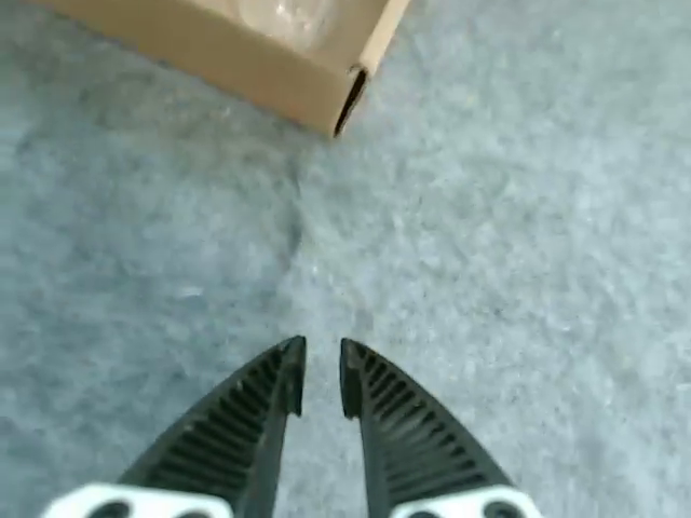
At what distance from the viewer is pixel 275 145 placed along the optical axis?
0.170 m

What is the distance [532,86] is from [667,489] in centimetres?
16.4

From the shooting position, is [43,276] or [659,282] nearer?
[43,276]

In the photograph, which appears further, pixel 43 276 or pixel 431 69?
pixel 431 69

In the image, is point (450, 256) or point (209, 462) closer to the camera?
point (209, 462)

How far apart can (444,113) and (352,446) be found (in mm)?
128

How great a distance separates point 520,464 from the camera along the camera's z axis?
0.523ft

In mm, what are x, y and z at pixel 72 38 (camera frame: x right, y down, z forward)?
(-95, -74, 162)

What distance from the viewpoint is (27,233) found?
0.141 meters

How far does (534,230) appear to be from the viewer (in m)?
0.188

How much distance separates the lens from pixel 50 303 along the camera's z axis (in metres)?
0.138

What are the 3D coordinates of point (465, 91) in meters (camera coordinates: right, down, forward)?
(0.044, -0.069, 0.200)

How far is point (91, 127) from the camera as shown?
0.155 meters

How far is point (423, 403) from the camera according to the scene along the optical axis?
0.341 feet

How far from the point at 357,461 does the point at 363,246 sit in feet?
0.225

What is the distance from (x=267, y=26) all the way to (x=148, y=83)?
1.93 inches

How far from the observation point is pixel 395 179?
0.179m

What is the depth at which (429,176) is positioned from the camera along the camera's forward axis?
183 mm

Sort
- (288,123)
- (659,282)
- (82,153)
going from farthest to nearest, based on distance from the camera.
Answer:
(659,282)
(288,123)
(82,153)

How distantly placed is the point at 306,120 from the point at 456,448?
12.2cm

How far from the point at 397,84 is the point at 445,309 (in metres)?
0.091

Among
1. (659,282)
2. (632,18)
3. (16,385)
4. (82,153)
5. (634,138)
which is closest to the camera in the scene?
(16,385)

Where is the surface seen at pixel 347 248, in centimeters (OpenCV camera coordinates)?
(-0.4, -0.4, 16.6)
